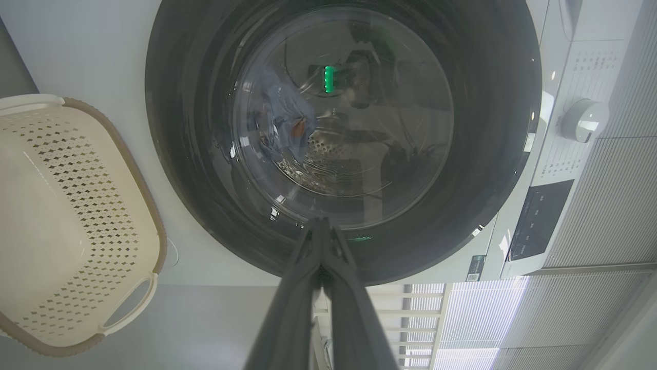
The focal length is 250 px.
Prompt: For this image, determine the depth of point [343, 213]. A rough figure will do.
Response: 42 cm, roughly.

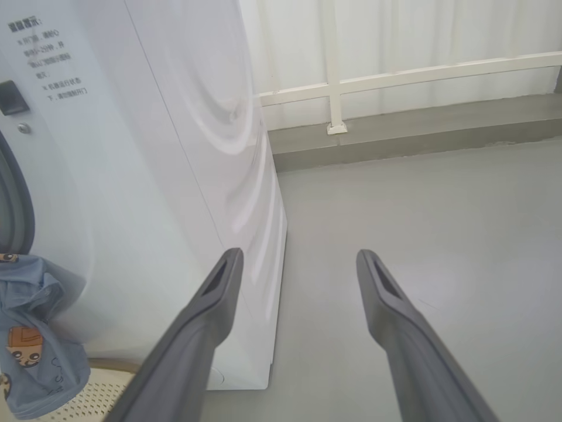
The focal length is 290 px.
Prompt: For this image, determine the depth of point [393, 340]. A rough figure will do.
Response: 7 cm, roughly.

